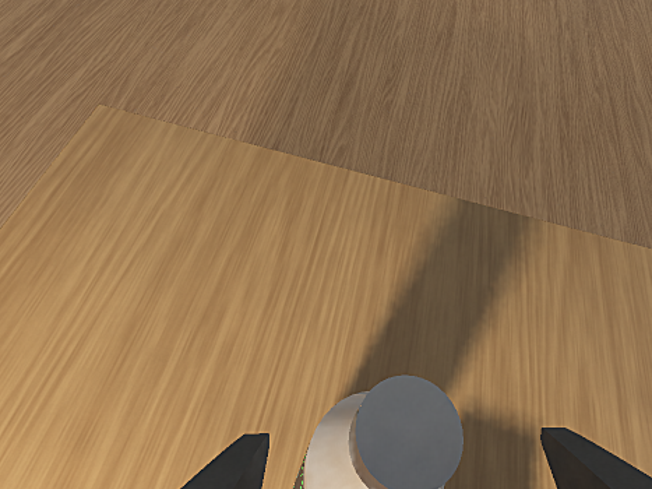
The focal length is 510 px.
Is the point at (182, 193) at a distance of less than 20 centimetres from the tips of the gripper fingers? (Y/N) N.
how much left or right till im lined up with the bottle
Use centimetres. left: 0.6
Find the left/right offset of the point at (145, 252) relative to the tips of the gripper. Use centimetres. left: 15.0
